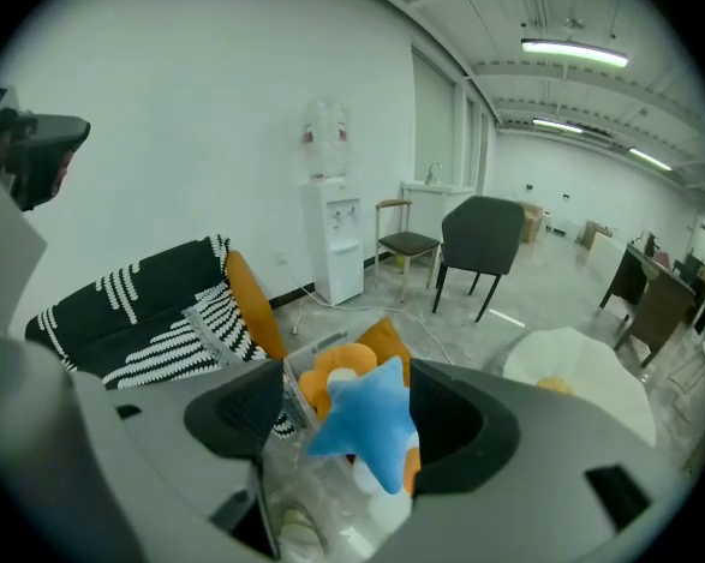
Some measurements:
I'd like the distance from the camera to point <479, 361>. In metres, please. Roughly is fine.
Somewhere near 0.87 metres.
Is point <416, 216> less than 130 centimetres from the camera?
no
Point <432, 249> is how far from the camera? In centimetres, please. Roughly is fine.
The depth is 123 centimetres.
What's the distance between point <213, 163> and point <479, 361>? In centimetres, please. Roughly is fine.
Estimated: 178 centimetres.
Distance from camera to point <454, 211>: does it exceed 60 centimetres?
yes
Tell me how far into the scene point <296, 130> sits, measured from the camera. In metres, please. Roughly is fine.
Point <296, 130> sits about 0.85 metres away.
